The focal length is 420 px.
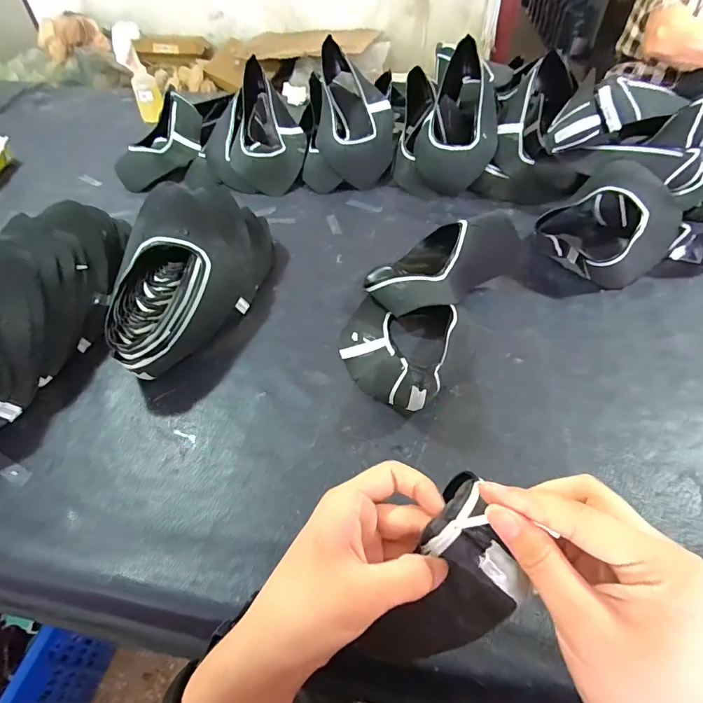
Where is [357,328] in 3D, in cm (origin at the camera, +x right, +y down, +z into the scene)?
(0.8, -3.1, 56.2)

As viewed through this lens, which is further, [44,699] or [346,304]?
[44,699]

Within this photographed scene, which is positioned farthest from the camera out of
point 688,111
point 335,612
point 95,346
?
point 688,111

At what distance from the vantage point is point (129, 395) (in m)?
0.505

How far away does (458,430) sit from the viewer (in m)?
0.454

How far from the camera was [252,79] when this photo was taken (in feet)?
2.739

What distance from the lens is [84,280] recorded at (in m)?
0.544

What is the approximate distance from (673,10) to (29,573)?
1.412 meters

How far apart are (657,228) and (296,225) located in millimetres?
547

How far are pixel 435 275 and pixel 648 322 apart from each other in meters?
0.275

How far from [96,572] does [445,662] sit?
0.293 m

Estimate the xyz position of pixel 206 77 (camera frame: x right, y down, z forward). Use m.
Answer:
(-0.808, -1.525, 2.348)

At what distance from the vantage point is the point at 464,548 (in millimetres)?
213

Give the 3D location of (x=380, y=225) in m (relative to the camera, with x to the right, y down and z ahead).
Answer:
(0.050, -0.219, 0.732)

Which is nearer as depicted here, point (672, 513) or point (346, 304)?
point (672, 513)

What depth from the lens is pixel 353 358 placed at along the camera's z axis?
528mm

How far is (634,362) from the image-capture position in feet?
1.630

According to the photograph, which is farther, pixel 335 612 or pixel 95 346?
pixel 95 346

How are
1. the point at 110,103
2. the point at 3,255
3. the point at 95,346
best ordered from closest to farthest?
the point at 3,255 < the point at 95,346 < the point at 110,103

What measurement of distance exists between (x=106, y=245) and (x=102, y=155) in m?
0.471

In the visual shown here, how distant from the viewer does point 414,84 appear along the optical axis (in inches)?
32.47

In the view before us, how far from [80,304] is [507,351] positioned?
53.8 cm

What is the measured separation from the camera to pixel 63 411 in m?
0.490
